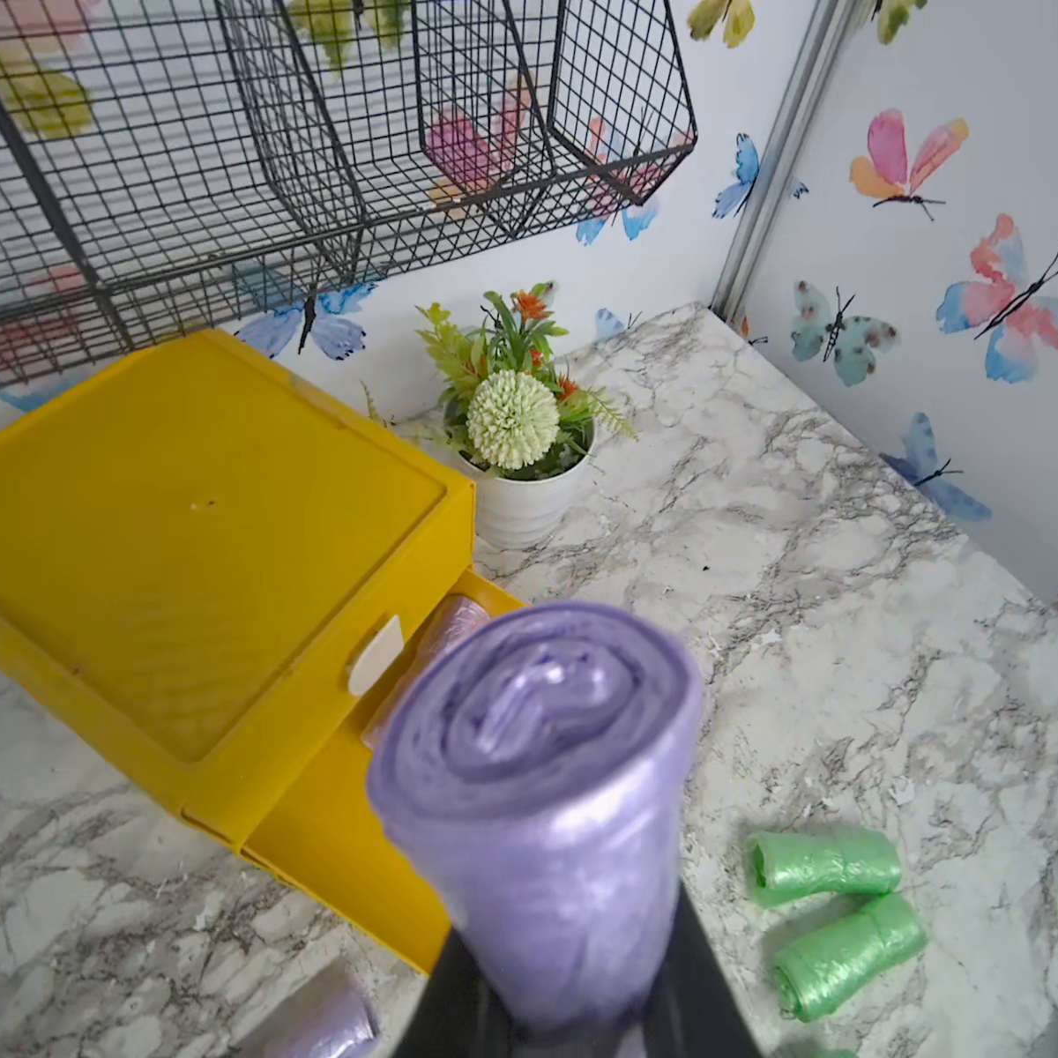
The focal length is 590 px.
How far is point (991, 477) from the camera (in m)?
0.661
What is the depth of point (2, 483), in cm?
26.9
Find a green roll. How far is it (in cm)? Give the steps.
Location: (876, 938)
Endpoints: (780, 993), (918, 922)
Size in pixels = √((918 - 780)² + (993 - 922)²) = 155 px
Real size ≈ 10.8 cm
Depth = focal length · real size / size in pixels = 590 · 10.8 / 155 = 41.1 cm
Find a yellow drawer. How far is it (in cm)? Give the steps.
Location: (177, 545)
Endpoints: (123, 773), (349, 410)
Size in pixels = √((349 - 123)² + (773 - 410)²) = 428 px
Real size ≈ 18.5 cm
Depth = focal length · real size / size in pixels = 590 · 18.5 / 428 = 25.5 cm
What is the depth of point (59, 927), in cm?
36.4
